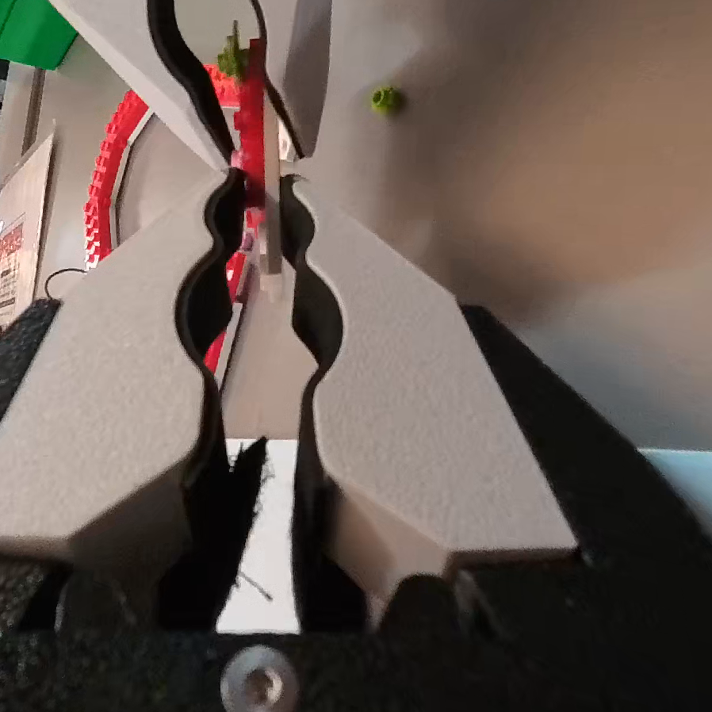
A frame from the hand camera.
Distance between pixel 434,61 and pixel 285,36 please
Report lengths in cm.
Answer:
4.8cm
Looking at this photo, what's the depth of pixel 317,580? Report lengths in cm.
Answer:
16.5cm
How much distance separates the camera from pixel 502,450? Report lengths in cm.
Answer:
8.0cm
